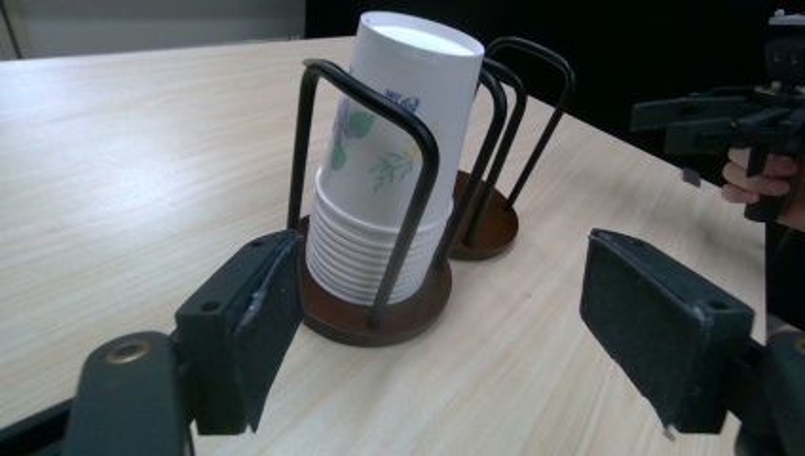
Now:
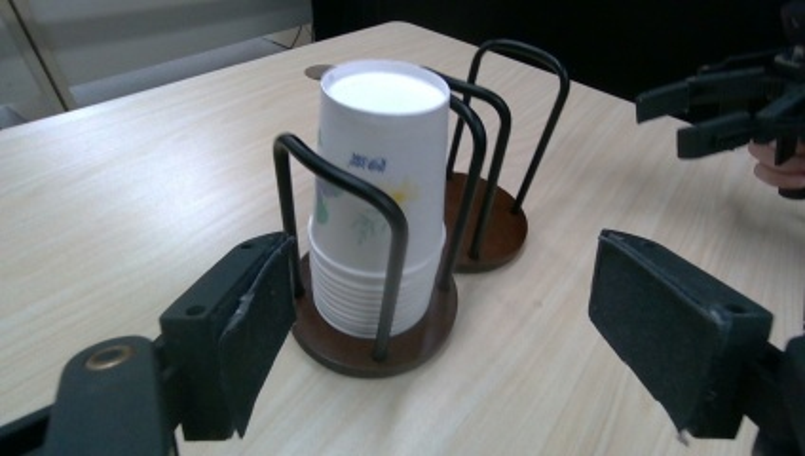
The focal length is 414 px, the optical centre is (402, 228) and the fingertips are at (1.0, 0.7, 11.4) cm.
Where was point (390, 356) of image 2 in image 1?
[383, 324]
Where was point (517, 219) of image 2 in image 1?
[509, 216]
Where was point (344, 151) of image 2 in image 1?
[378, 86]
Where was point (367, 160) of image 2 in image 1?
[400, 98]
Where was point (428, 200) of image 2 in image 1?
[451, 152]
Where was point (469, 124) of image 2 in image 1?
[492, 92]
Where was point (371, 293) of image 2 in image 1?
[378, 250]
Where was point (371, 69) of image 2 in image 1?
[404, 24]
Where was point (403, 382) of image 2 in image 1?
[394, 353]
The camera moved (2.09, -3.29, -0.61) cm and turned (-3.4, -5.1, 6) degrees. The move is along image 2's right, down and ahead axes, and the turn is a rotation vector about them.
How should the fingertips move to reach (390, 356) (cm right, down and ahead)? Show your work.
Match in image 1: (383, 324)
Lens distortion: small
With the camera's turn undone = (383, 324) rotated by (3.4, 5.1, -6) degrees = (429, 298)
Disparity in y = 298 - 356 = -58 px
Pixels from centre = 298 - 228 = 70 px
Depth = (focal length * move down - pixels from centre * move ahead) / disparity = (414 * (-3.29) - 70 * (-0.61)) / (-58) = (-1362.06 - (-42.7)) / (-58) = -1319.36 / (-58) = 22.7 cm
Right of the camera = (x - centre x) * depth / focal length = (390 - 402) * 22.7 / 414 = -0.7 cm
Down from the camera = (y - centre y) * depth / focal length = (356 - 228) * 22.7 / 414 = 7.0 cm
From the fingertips = (right, down, depth) - fingertips = (-0.7, 7.0, 22.7) - (1.0, 0.7, 11.4) = (-1.7, 6.3, 11.3) cm
Between the fingers? no
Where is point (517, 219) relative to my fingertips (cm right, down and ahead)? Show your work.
Match in image 1: (509, 216)
Lens distortion: small
With the camera's turn undone = (509, 216) rotated by (3.4, 5.1, -6) degrees = (547, 177)
Disparity in y = 177 - 219 = -42 px
Pixels from centre = 177 - 228 = -51 px
Depth = (focal length * move down - pixels from centre * move ahead) / disparity = (414 * (-3.29) - (-51) * (-0.61)) / (-42) = (-1362.06 - 31.11) / (-42) = -1393.17 / (-42) = 33.2 cm
Right of the camera = (x - centre x) * depth / focal length = (517 - 402) * 33.2 / 414 = 9.2 cm
Down from the camera = (y - centre y) * depth / focal length = (219 - 228) * 33.2 / 414 = -0.7 cm
From the fingertips = (right, down, depth) - fingertips = (9.2, -0.7, 33.2) - (1.0, 0.7, 11.4) = (8.2, -1.4, 21.8) cm
Between the fingers? no
